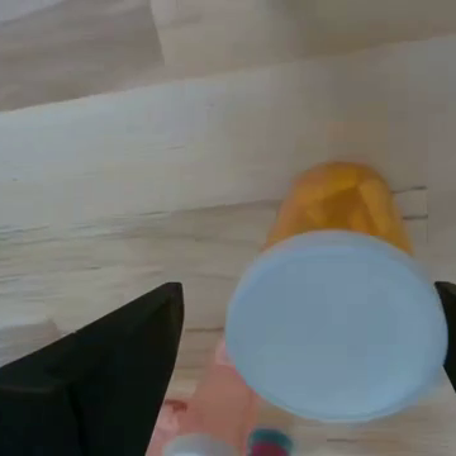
| gripper lateral delta to the orange medicine bottle | 0.01 meters right |
| the white cap distance from viewpoint | 0.08 meters |
